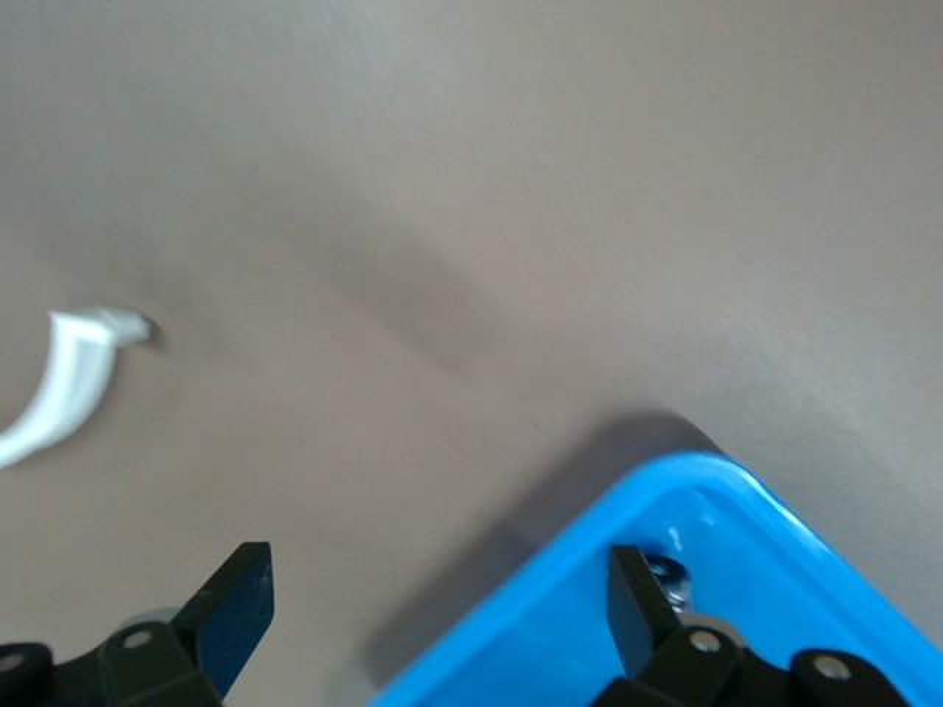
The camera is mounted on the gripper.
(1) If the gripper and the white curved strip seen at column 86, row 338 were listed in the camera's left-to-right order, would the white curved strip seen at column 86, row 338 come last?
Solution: no
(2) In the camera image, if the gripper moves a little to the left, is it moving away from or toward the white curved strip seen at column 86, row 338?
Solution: toward
